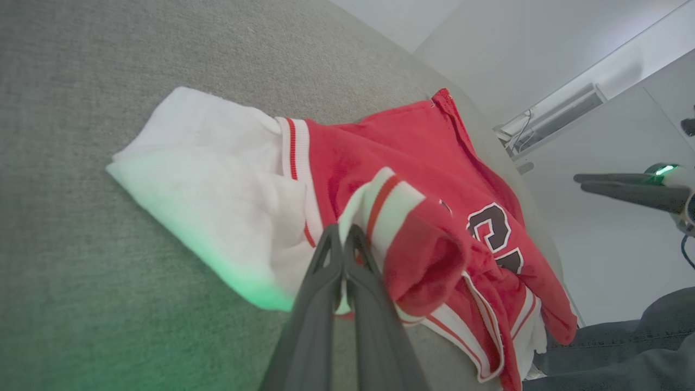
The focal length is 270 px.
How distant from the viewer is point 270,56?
0.176 m

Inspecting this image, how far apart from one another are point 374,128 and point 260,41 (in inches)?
3.89

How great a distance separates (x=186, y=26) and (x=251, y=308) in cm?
15.3

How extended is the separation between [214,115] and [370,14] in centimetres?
59.6

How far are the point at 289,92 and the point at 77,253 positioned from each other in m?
0.136

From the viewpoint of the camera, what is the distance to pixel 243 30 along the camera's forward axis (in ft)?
0.559

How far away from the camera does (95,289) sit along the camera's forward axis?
0.263ft

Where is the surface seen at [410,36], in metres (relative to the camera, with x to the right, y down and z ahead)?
(0.157, -0.431, 0.659)

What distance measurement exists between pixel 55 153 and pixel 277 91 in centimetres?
11.2

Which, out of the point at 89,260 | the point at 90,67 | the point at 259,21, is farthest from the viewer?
the point at 259,21

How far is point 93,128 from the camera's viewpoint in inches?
3.73

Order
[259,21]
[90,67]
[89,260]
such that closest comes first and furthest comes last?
1. [89,260]
2. [90,67]
3. [259,21]

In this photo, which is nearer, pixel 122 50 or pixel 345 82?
pixel 122 50

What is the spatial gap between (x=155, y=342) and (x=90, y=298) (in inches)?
0.94

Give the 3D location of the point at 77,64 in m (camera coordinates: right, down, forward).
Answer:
(-0.108, -0.057, 0.099)

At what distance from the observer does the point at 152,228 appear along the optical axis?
0.315 feet

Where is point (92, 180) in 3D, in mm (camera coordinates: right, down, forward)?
(-89, -10, 89)

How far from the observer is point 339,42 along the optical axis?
252 mm

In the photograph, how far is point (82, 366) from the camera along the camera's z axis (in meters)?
0.073

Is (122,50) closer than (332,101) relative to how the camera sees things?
Yes

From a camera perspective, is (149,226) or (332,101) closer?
(149,226)

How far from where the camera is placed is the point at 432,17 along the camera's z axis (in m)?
0.627

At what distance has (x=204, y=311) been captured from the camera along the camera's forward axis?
0.319 ft
